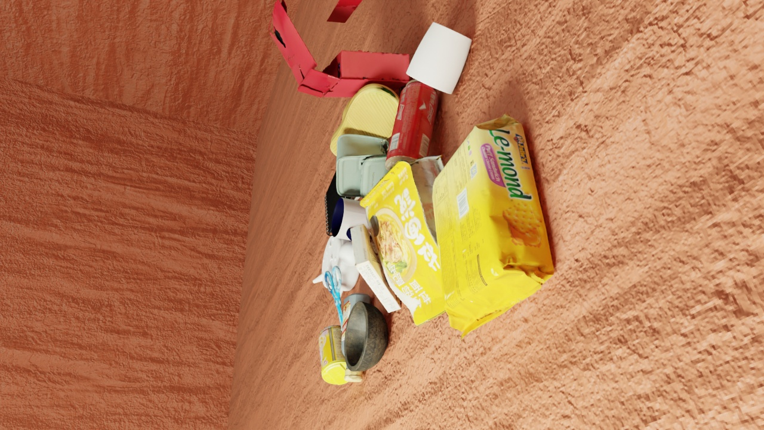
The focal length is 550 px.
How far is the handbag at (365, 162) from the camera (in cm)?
105.9
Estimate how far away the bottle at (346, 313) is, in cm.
105.8
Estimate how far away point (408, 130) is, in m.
0.879
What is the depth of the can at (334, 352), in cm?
111.7
